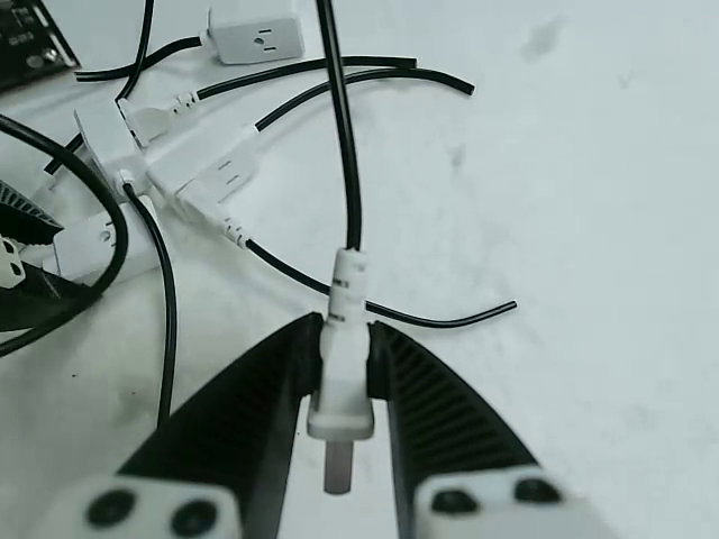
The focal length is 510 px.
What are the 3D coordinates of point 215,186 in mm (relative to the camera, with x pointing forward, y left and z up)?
(245, 66, 36)

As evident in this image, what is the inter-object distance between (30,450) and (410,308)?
174 millimetres

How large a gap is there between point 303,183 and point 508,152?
0.104 meters

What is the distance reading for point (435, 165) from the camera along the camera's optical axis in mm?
257

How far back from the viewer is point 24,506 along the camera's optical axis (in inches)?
8.25

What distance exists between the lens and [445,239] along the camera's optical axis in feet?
0.787

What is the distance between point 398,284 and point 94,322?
0.467 ft

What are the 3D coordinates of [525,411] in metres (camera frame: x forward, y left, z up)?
(0.206, -0.069, -0.060)

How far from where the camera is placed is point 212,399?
0.101 meters

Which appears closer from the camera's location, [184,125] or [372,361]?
[372,361]

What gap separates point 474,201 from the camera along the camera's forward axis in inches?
9.72

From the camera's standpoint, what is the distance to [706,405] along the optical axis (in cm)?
20.1

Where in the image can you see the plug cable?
(343, 147)

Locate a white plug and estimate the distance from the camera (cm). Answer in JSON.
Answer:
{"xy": [339, 398], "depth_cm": 12.3}

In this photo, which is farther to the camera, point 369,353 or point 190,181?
point 190,181

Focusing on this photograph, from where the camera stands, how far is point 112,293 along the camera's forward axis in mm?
245

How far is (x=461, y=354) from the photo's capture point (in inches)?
8.57

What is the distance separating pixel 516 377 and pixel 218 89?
21.2 cm

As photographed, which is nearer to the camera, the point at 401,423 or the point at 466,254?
the point at 401,423
